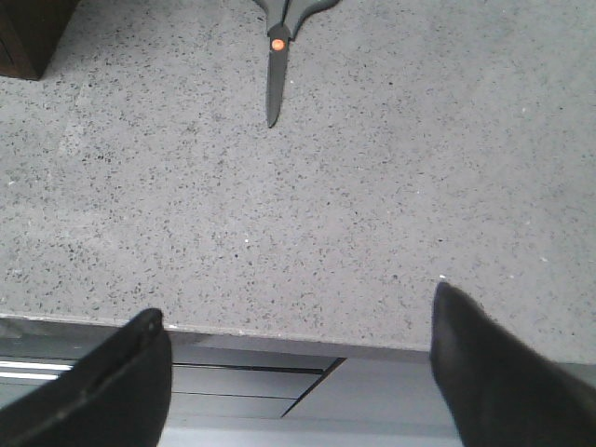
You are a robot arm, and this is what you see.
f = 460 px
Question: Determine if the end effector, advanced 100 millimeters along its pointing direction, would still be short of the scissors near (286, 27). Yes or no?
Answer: yes

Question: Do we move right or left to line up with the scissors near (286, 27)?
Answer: Left, no doubt.

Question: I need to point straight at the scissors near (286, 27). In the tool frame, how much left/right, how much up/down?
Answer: Move 13 millimeters left and 81 millimeters up.

